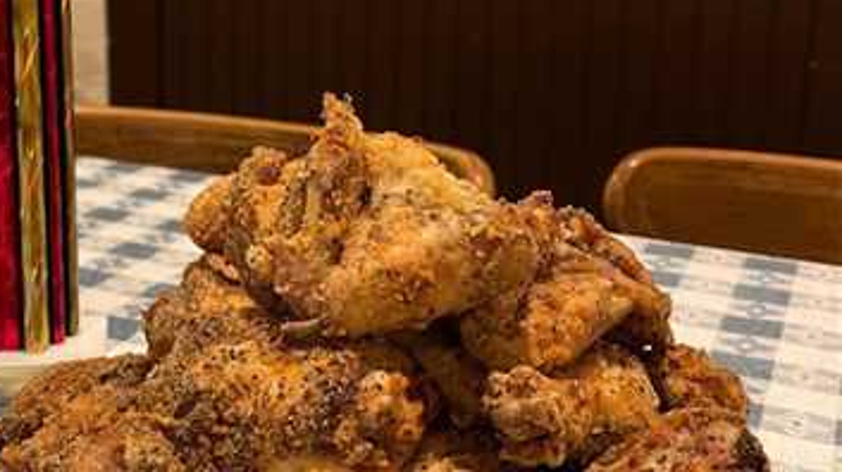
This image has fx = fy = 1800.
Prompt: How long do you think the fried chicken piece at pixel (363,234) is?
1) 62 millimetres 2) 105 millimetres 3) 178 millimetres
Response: 2

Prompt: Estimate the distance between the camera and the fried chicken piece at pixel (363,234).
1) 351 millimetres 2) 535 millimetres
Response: 2

